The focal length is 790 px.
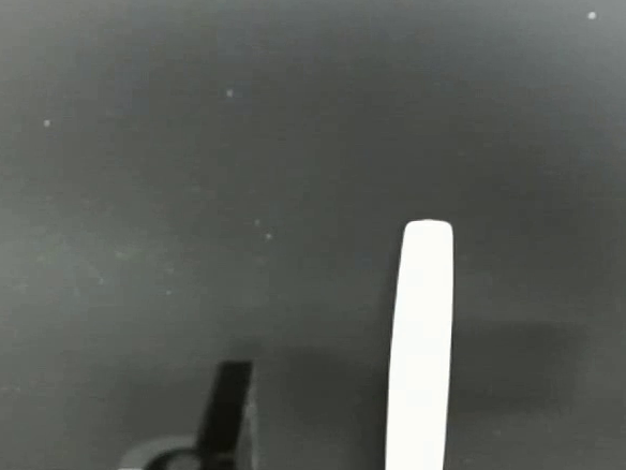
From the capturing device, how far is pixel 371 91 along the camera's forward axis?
0.516 ft

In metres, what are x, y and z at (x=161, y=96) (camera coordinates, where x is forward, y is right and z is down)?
(0.157, -0.030, -0.027)

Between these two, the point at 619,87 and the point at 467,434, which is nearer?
the point at 619,87

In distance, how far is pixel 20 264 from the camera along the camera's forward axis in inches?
6.58

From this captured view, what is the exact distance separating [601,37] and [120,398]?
127 mm

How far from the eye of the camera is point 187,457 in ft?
0.377

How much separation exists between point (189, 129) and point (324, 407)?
0.070m

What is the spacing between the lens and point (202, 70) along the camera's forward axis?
15.5 centimetres

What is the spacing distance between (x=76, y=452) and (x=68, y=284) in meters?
0.042

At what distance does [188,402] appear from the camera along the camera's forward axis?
0.585ft

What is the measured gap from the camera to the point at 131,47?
0.154m

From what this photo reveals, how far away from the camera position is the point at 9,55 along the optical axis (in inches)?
6.06

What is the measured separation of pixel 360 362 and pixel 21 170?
0.270ft

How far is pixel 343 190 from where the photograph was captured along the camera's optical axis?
16.3 cm

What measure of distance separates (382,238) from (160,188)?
0.047 metres

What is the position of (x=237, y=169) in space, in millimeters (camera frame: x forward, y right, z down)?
(161, -15, -13)

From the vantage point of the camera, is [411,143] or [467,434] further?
[467,434]

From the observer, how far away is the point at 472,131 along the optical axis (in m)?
0.160

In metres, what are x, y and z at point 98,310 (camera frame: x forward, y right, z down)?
(0.171, -0.047, 0.017)

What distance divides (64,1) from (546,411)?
135 mm
